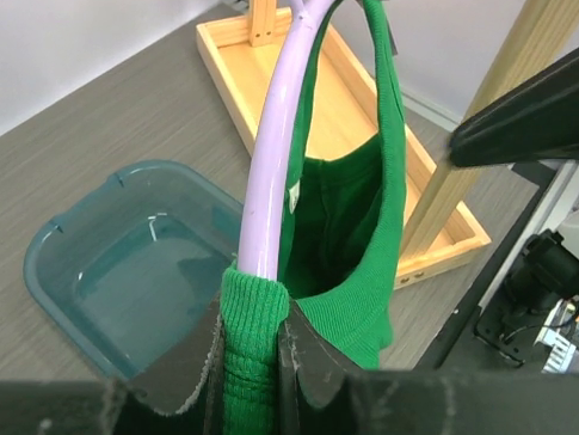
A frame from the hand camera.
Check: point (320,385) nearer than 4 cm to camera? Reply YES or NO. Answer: NO
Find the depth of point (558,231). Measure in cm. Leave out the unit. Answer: 52.7
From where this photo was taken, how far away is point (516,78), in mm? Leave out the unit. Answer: 367
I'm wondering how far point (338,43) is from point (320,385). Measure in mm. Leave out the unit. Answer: 859
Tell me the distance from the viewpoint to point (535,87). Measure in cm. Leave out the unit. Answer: 12.4
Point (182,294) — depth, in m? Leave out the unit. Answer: 0.607
